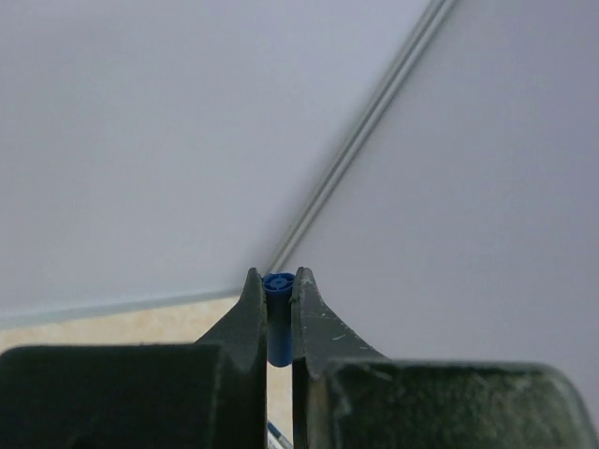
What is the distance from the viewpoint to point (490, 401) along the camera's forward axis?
3.2 centimetres

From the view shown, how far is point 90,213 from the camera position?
20.71 inches

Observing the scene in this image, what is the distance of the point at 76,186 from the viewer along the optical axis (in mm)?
489

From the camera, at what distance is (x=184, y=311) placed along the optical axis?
0.737m

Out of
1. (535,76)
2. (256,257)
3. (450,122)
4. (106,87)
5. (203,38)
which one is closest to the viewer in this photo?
(106,87)

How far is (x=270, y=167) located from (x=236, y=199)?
8.3cm

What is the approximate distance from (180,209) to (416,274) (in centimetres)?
43.6

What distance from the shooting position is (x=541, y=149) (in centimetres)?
63.8

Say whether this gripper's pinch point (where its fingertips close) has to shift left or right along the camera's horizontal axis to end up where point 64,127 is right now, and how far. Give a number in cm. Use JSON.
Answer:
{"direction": "left", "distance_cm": 25.5}

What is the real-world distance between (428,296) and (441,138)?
0.284m

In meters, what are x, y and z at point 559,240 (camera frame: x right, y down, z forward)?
(0.393, 0.025, 0.623)

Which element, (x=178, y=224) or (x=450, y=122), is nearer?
(x=178, y=224)

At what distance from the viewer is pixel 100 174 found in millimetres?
502

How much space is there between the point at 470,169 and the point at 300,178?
1.018ft

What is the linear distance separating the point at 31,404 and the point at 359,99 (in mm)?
799

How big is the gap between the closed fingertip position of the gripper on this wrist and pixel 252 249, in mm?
706

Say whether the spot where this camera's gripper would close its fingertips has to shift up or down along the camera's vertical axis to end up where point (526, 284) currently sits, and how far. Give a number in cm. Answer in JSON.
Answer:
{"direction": "down", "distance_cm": 7.6}

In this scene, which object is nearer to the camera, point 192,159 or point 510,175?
point 192,159

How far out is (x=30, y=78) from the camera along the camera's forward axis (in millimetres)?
383

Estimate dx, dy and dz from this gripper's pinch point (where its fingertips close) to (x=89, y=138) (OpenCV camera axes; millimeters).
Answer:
(-241, -120, 313)

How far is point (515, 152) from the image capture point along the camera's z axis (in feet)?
2.171

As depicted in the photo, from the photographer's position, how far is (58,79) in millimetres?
401

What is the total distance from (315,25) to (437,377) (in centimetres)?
62.6

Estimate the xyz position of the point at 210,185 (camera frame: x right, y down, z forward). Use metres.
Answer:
(-0.145, -0.063, 0.647)

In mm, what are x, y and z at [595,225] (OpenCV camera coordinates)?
(428, 2, 595)

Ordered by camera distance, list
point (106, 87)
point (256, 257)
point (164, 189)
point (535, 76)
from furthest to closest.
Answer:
1. point (256, 257)
2. point (535, 76)
3. point (164, 189)
4. point (106, 87)
